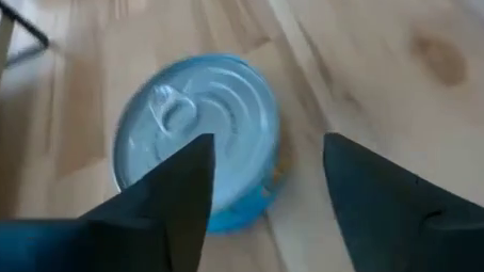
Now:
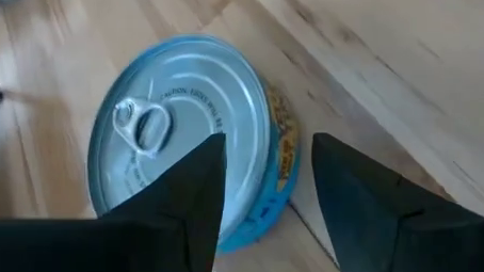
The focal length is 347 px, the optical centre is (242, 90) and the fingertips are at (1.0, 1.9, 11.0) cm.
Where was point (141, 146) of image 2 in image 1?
[166, 127]
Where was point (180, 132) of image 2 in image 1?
[202, 127]
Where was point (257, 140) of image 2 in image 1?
[259, 149]
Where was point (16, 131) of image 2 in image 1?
[50, 78]
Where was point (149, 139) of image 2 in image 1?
[174, 124]
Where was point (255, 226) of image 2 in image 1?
[233, 216]
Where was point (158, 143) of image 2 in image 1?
[180, 129]
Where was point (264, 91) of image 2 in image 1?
[278, 117]
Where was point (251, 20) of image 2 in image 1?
[281, 62]
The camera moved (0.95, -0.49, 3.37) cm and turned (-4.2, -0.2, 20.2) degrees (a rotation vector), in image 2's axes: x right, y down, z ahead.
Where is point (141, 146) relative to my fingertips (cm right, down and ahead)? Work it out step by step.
Match in image 1: (166, 127)
Lens distortion: small
Without the rotation = (166, 127) rotated by (4.2, 0.2, -20.2) degrees = (181, 125)
Shift in x = 181 - 141 = 40 px
Pixels from centre = 181 - 242 = -61 px
Depth = (focal length · move right - pixels from centre · move ahead) / shift = (347 · 0.95 - (-61) · 3.37) / 40 = (329.65 - (-205.57)) / 40 = 535.22 / 40 = 13.4 cm
Right of the camera = (x - centre x) · depth / focal length = (141 - 242) · 13.4 / 347 = -3.9 cm
Down from the camera = (y - centre y) · depth / focal length = (146 - 90) · 13.4 / 347 = 2.2 cm
Offset = (right, down, depth) - fingertips = (-3.9, 2.2, 13.4) - (1.0, 1.9, 11.0) = (-4.9, 0.3, 2.4) cm
Is that point where the fingertips would close? no
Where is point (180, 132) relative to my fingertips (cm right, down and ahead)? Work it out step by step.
Match in image 1: (202, 127)
Lens distortion: small
Without the rotation = (202, 127) rotated by (4.2, 0.2, -20.2) degrees = (214, 113)
Shift in x = 214 - 180 = 34 px
Pixels from centre = 214 - 242 = -28 px
Depth = (focal length · move right - pixels from centre · move ahead) / shift = (347 · 0.95 - (-28) · 3.37) / 34 = (329.65 - (-94.36)) / 34 = 424.01 / 34 = 12.5 cm
Right of the camera = (x - centre x) · depth / focal length = (180 - 242) · 12.5 / 347 = -2.2 cm
Down from the camera = (y - centre y) · depth / focal length = (132 - 90) · 12.5 / 347 = 1.5 cm
Offset = (right, down, depth) - fingertips = (-2.2, 1.5, 12.5) - (1.0, 1.9, 11.0) = (-3.2, -0.4, 1.5) cm
Is that point where the fingertips would close? no
